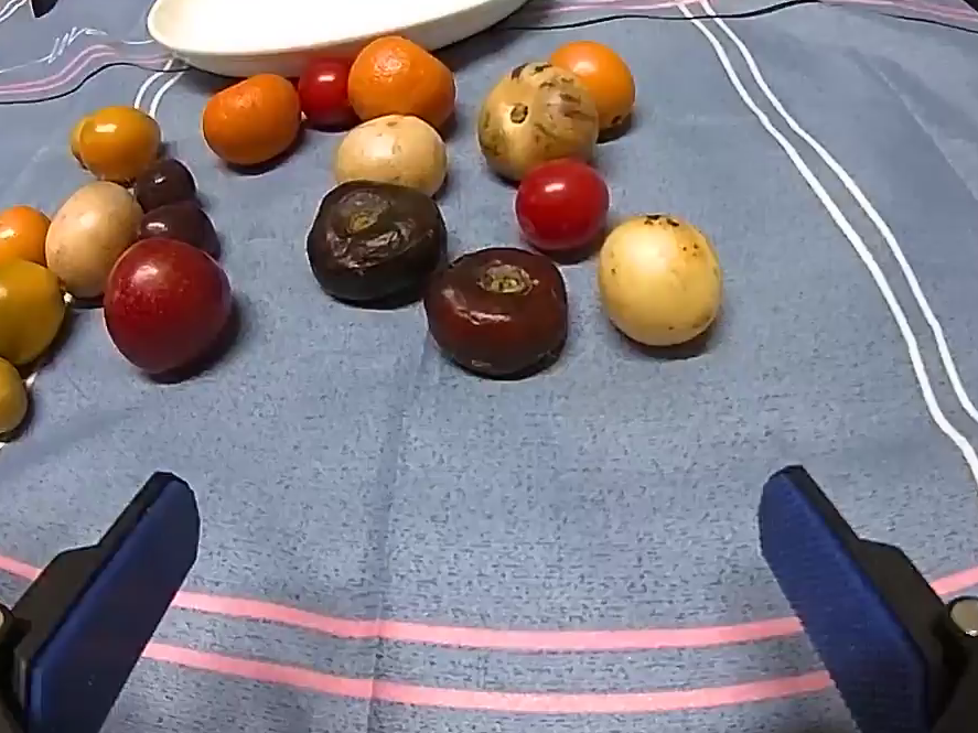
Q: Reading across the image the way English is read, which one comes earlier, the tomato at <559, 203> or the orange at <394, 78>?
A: the orange
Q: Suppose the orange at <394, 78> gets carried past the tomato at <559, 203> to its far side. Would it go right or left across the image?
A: right
